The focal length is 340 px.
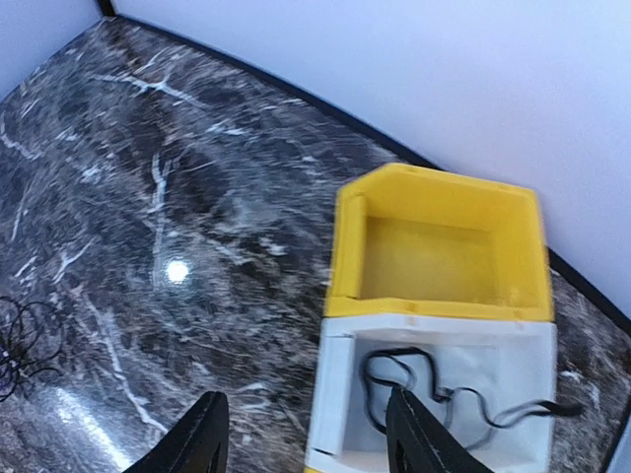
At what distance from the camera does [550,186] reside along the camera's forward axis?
0.928 feet

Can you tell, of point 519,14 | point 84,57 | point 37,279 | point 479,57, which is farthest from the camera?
point 84,57

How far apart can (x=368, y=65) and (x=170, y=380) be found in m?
0.375

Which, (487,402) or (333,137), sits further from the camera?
(333,137)

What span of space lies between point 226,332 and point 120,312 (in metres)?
0.112

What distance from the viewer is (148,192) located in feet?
1.140

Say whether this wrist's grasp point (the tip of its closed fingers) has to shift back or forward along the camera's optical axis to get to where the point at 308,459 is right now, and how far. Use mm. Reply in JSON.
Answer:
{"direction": "forward", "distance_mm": 123}

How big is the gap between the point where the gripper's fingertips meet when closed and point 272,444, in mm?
201

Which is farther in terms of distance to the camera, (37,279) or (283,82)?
(283,82)

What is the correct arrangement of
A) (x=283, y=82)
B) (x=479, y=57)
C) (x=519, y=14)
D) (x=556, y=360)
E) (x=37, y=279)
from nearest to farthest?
(x=519, y=14), (x=479, y=57), (x=556, y=360), (x=37, y=279), (x=283, y=82)

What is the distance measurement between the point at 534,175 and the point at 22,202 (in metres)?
0.626

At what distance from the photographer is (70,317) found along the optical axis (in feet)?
0.949

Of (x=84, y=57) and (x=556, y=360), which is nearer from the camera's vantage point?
(x=556, y=360)

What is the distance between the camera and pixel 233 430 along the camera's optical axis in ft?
0.832

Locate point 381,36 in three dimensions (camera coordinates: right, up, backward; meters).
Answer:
(0.074, 0.200, -0.291)

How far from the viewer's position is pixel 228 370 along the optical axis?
276 mm

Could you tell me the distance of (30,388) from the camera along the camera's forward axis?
10.02 inches

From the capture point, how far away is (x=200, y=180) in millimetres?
353

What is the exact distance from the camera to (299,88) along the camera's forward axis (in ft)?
1.357

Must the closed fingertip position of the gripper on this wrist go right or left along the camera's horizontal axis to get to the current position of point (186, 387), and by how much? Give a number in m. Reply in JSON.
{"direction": "left", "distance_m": 0.107}

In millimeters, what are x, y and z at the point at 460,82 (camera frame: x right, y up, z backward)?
(146, 147, -274)

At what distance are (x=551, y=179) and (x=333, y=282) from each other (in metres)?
0.245

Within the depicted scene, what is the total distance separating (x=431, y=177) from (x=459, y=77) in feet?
0.362

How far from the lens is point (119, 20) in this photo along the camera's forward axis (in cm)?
52.1

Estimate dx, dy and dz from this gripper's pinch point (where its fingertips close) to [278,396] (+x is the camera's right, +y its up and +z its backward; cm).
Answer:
(-2.4, -8.4, -17.3)

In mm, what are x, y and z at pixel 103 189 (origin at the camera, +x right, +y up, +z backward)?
(-243, 57, -351)

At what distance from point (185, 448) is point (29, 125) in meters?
0.598
